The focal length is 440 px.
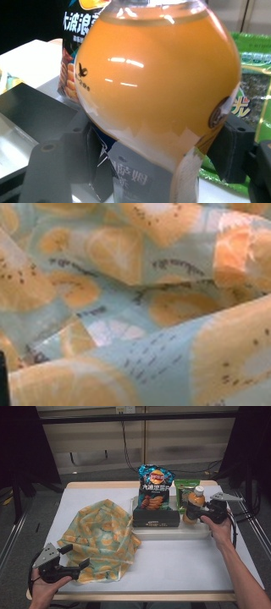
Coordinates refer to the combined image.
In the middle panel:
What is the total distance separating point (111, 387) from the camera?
10.8cm

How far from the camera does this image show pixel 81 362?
0.107m

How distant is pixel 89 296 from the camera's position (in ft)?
0.815

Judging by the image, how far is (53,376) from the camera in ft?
0.318

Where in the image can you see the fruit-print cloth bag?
(153, 332)
